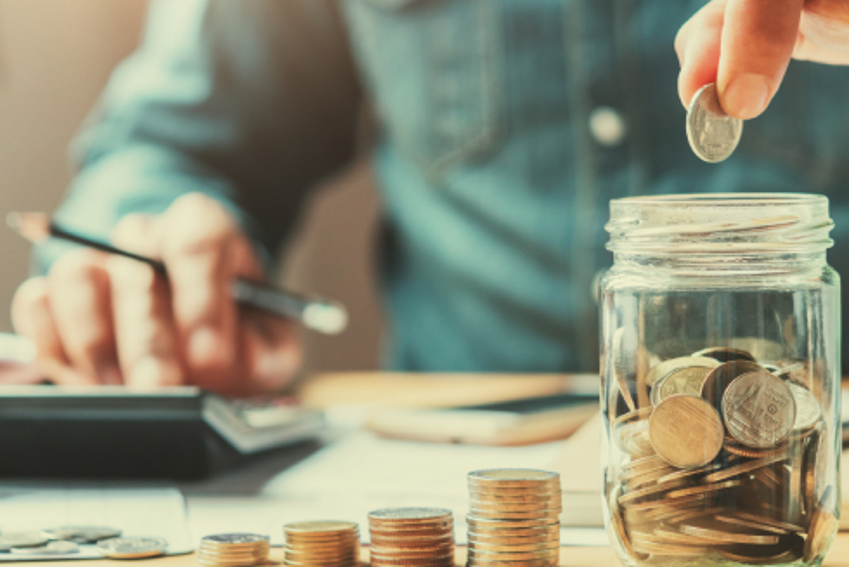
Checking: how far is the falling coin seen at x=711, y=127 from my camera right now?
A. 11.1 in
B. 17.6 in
B.

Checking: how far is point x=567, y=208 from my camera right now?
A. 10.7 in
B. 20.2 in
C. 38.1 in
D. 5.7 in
C.

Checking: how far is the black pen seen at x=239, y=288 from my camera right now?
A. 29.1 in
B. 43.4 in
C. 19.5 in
A.

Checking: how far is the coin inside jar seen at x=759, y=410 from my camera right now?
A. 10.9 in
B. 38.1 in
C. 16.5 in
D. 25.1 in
C.

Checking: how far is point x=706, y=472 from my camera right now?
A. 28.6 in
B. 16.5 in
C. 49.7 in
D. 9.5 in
B.

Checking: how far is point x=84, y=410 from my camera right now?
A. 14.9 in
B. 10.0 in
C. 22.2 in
C.

